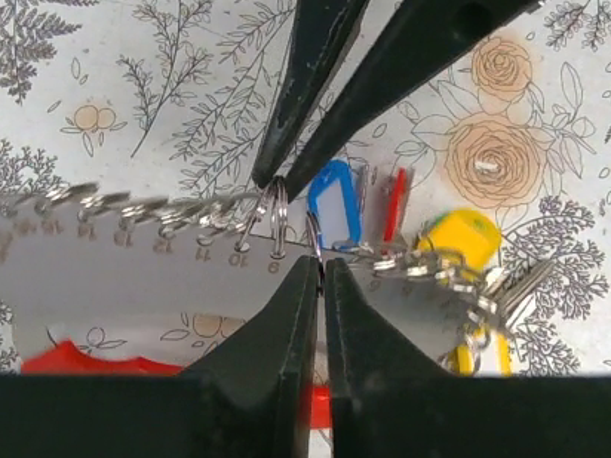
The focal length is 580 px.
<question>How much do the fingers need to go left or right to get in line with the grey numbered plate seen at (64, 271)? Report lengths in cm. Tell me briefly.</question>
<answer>From here, 7.8 cm left.</answer>
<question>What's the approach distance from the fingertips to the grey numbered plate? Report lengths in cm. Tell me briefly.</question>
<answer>Around 1.3 cm forward.</answer>
